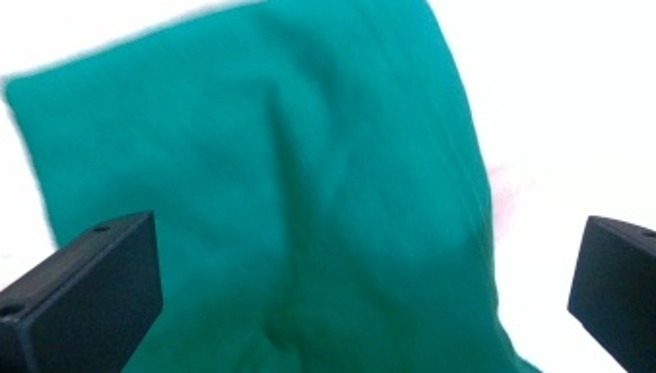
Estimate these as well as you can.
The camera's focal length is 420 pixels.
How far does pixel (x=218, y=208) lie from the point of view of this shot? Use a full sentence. The camera is separated from pixel (x=218, y=208) by 12.2 cm.
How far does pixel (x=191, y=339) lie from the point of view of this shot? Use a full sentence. The camera is separated from pixel (x=191, y=339) by 11.6 cm.
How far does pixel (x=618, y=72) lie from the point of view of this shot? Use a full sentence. The camera is separated from pixel (x=618, y=72) by 16.5 cm.
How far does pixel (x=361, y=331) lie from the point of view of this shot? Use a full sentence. The camera is separated from pixel (x=361, y=331) by 11.0 cm.
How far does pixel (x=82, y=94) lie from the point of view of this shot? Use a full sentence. The camera is separated from pixel (x=82, y=94) by 12.7 cm.
